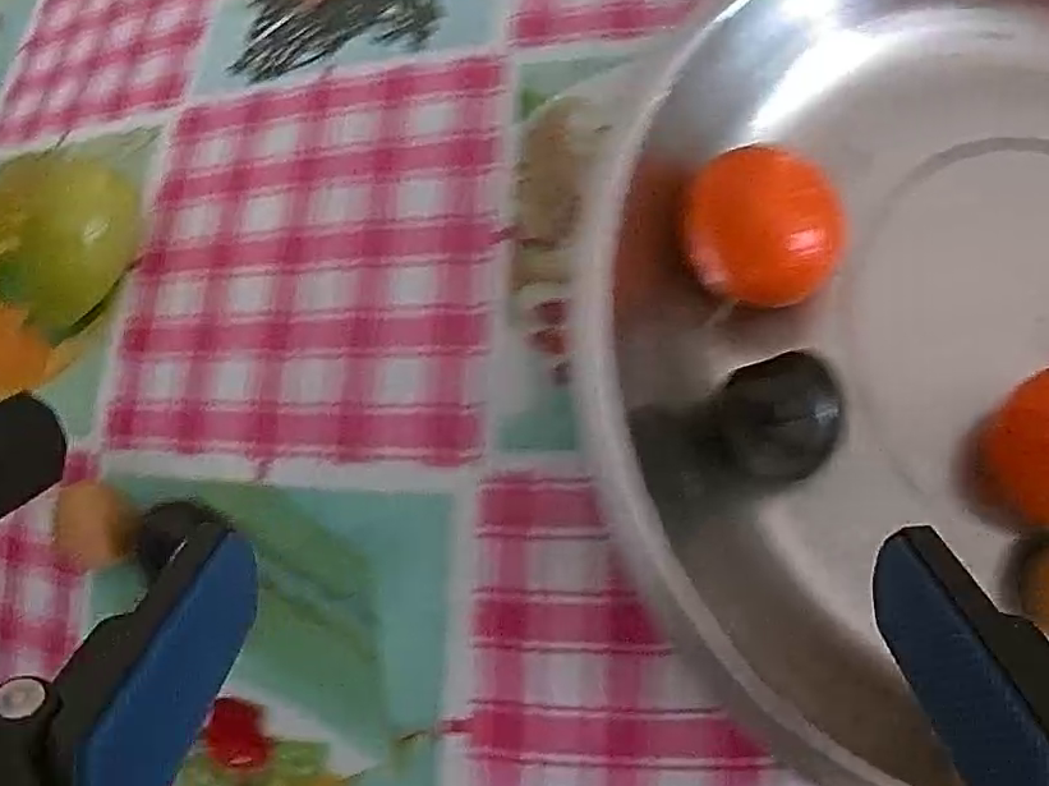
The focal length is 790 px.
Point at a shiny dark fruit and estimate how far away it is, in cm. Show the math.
Pixel: (780, 414)
Edges: (718, 441), (843, 399)
Size in pixels = sqrt((843 - 718)^2 + (441 - 399)^2) = 132 px
Actual size: about 2.8 cm
Depth = focal length * actual size / size in pixels = 790 * 2.8 / 132 = 16.8 cm
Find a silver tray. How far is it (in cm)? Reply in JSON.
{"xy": [1021, 107], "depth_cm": 19.1}
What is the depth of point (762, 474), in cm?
16.4
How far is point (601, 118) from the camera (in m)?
0.22
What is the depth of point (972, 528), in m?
0.16
